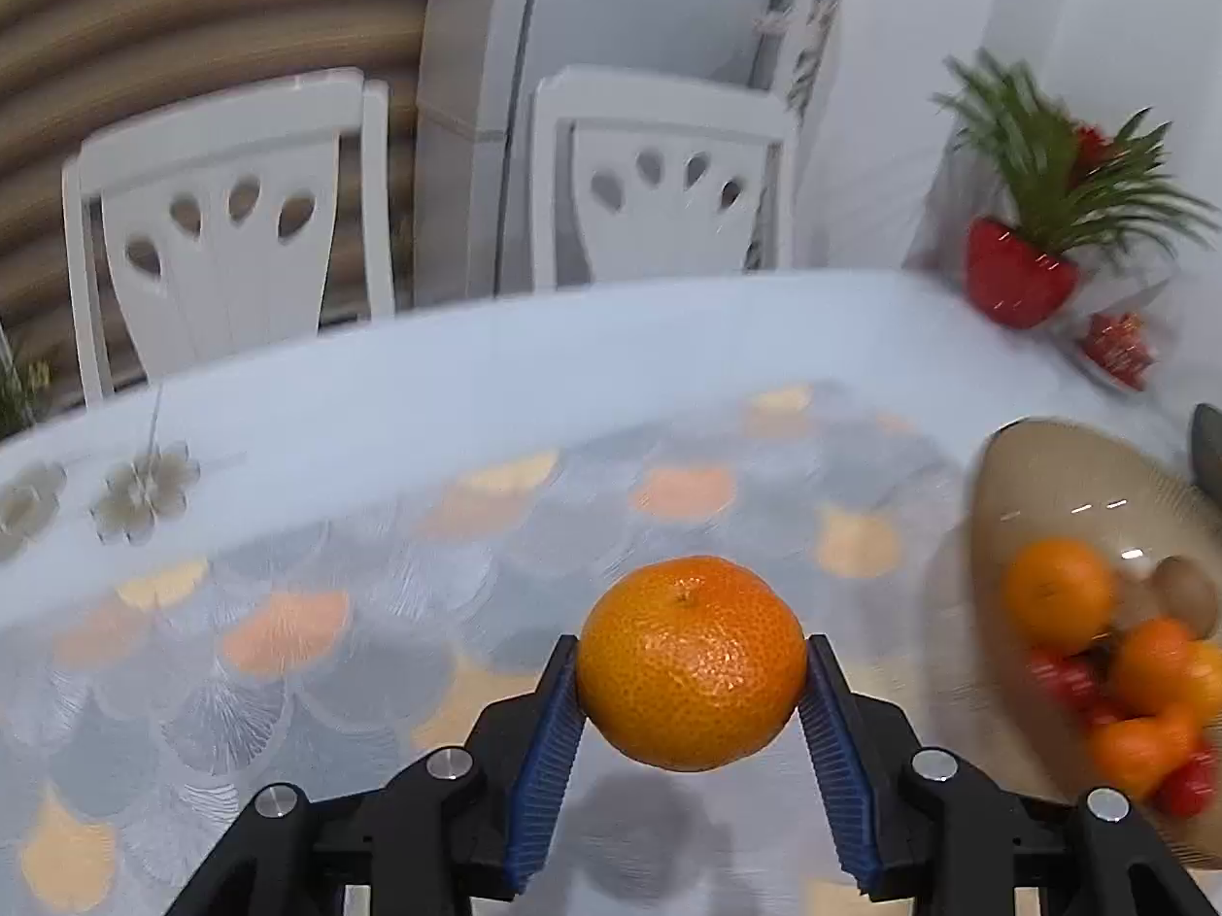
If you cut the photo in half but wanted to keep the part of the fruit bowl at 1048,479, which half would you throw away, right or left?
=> left
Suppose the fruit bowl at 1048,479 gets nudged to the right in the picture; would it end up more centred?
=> no
